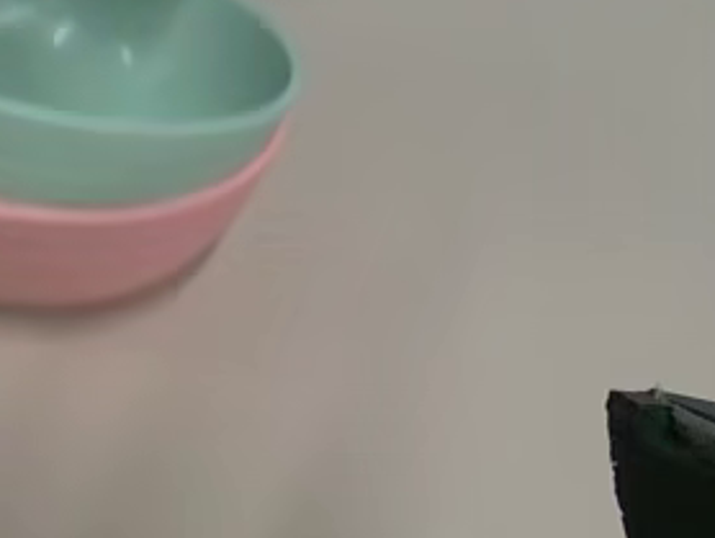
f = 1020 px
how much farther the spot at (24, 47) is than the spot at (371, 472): 46 mm.
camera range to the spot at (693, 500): 89 mm.
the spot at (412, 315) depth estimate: 300 mm.
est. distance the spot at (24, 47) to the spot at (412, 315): 142 mm.
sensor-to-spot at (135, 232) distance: 234 mm.
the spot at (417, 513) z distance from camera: 248 mm.
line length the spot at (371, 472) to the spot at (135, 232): 83 mm.
